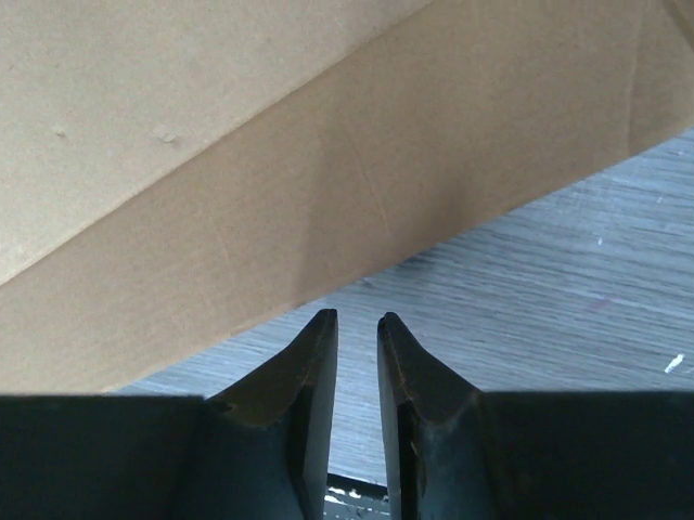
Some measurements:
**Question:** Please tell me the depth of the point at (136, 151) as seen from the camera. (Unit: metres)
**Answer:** 0.16 meters

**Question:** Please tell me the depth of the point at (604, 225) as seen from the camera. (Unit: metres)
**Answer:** 0.14 meters

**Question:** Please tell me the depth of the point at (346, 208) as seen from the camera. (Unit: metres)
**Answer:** 0.13 meters

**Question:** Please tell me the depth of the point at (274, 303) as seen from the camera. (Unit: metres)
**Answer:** 0.14 meters

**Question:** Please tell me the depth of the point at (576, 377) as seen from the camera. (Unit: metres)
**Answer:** 0.16 meters

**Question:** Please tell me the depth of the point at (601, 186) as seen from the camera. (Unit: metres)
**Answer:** 0.13 meters

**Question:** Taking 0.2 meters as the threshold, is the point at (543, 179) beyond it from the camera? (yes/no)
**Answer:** No

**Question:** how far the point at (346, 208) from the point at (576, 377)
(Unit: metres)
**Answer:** 0.10 meters

